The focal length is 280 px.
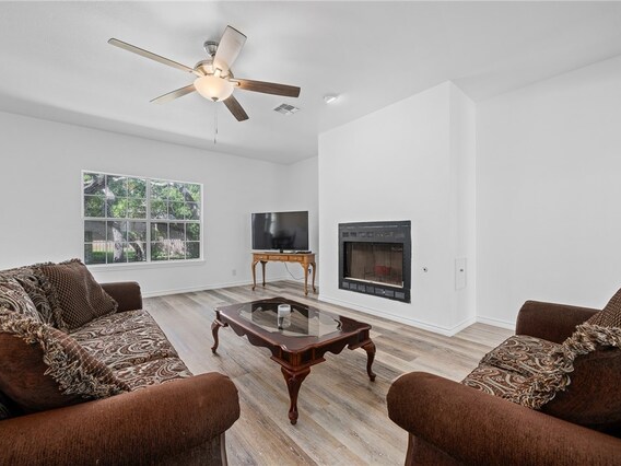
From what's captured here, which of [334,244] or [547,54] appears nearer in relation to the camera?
[547,54]

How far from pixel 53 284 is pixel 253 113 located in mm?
2773

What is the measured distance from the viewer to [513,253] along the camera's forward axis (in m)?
3.07

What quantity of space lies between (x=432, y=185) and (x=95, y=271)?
4.83m

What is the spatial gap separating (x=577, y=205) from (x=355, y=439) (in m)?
2.92

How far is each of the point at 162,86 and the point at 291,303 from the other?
8.64 feet

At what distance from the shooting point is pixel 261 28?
2.14 meters

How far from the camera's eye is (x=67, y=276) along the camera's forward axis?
202cm

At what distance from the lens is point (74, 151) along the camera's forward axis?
4.12 m

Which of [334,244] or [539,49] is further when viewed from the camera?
[334,244]

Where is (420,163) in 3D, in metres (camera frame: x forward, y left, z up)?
(3.16, -1.24, 0.78)

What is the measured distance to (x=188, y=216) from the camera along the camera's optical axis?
17.2ft

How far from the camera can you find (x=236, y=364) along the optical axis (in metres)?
2.34

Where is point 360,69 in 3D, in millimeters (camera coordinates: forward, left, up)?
(2689, -476, 1560)

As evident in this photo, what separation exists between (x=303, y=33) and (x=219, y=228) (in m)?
4.03

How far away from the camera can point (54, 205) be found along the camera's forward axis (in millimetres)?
3966

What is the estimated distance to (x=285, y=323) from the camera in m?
2.19

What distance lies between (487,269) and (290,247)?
10.3 feet

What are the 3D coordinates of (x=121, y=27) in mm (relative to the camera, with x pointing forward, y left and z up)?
(2138, 1409, 1534)

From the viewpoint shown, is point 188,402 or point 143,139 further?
point 143,139

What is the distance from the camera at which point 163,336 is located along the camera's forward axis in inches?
73.3

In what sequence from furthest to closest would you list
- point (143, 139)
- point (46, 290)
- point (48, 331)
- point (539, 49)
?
point (143, 139), point (539, 49), point (46, 290), point (48, 331)

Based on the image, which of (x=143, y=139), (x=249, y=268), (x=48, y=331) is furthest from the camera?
(x=249, y=268)
